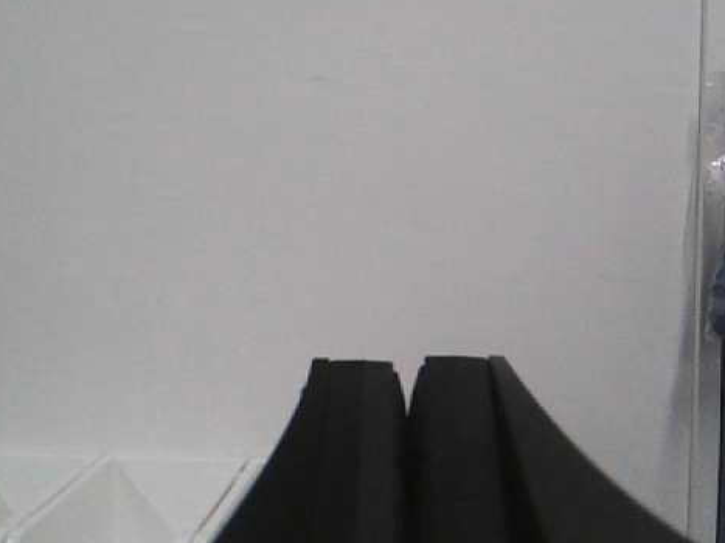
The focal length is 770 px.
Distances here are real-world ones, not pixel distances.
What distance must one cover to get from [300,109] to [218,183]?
4.77 inches

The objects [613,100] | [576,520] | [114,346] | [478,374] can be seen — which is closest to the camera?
[576,520]

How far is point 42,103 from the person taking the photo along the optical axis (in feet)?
2.79

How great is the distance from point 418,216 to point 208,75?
0.27 meters

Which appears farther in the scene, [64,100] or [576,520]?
[64,100]

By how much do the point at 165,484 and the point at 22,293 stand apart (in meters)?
0.26

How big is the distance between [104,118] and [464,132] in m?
0.39

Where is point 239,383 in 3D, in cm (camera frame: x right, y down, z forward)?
(-13.4, 12.2, 86.6)

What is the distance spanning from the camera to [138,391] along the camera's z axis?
0.88 meters

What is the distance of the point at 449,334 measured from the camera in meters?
0.83

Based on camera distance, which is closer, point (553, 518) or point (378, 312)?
point (553, 518)

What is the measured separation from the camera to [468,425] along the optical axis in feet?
0.32

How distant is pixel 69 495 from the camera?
0.79 meters

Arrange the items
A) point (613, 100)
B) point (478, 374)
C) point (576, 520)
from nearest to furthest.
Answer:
point (576, 520) < point (478, 374) < point (613, 100)

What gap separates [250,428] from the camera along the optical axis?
871 millimetres

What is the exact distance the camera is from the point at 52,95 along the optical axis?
849mm

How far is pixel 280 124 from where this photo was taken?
827 millimetres

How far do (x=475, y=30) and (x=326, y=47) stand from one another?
0.16 m

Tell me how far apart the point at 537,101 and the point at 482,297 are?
218 millimetres

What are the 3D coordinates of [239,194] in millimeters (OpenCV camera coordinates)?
(-133, -84, 840)

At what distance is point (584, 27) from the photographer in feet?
2.56

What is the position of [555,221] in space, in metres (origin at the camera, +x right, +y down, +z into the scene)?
(0.205, -0.053, 0.808)

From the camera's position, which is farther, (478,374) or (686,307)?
(686,307)
